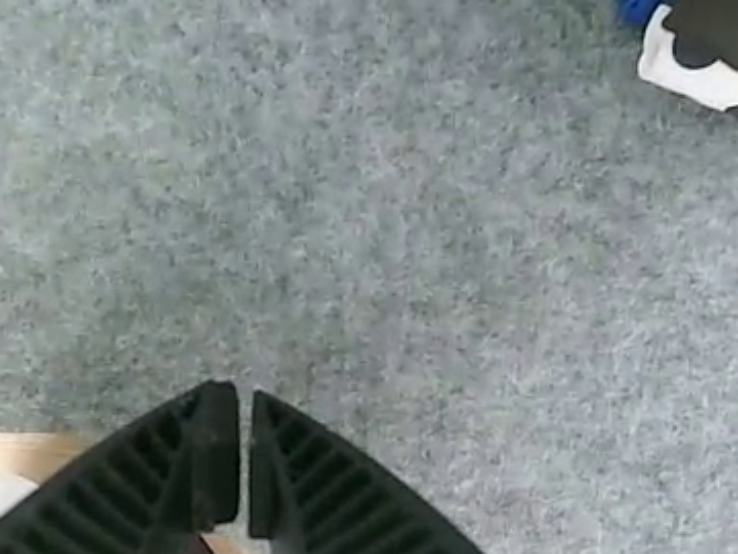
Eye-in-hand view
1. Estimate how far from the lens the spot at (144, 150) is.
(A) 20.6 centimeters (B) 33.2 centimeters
A
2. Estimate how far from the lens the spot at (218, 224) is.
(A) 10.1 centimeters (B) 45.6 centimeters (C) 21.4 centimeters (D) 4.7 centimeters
C
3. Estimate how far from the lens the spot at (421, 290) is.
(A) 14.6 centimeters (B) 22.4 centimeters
B
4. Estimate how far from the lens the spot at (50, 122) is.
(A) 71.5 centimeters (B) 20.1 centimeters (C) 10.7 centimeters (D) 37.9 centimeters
B
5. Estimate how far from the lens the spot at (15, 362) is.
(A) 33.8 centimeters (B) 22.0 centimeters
B
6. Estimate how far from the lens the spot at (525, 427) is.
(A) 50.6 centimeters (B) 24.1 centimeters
B
